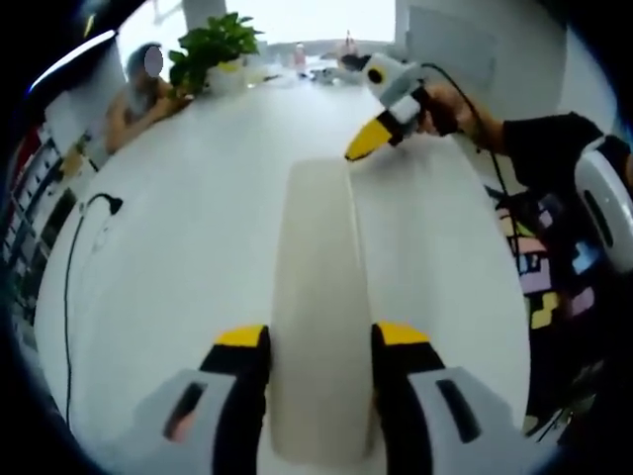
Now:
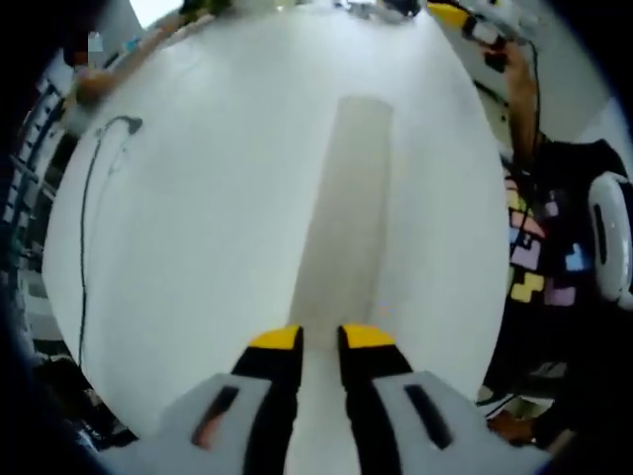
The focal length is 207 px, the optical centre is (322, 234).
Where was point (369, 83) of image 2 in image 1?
[334, 145]
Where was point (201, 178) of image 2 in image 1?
[173, 258]
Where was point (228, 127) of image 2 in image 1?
[199, 205]
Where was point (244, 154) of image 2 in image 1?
[213, 233]
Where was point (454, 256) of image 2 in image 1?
[455, 307]
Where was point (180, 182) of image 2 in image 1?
[154, 261]
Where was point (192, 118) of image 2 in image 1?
[168, 196]
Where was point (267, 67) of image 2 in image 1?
[237, 143]
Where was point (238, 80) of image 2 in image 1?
[210, 158]
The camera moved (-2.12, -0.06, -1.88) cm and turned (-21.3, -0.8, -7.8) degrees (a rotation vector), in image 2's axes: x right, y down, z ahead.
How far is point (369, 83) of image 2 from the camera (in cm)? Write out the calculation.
Same point in image 1: (334, 145)
Lens distortion: too large to triangulate
Estimated depth: about 22.4 cm
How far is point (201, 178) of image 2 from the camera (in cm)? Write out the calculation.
Same point in image 1: (173, 258)
Lens distortion: too large to triangulate
Estimated depth: about 18.7 cm
